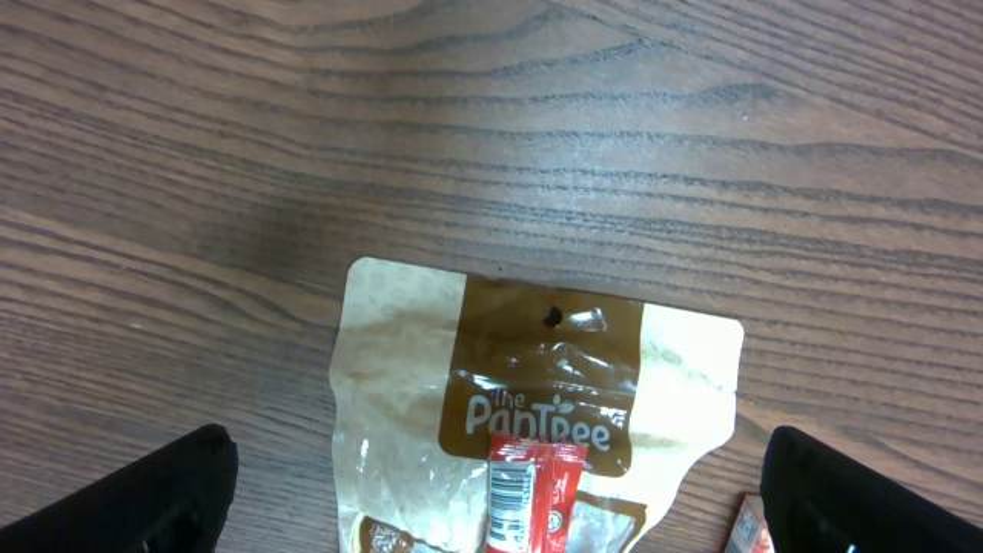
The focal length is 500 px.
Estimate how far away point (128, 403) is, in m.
0.192
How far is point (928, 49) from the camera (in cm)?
18.3
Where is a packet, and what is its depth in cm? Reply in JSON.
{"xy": [476, 358], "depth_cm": 18.1}
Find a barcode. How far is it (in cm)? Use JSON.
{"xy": [510, 475], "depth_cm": 17.2}
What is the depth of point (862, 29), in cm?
18.1
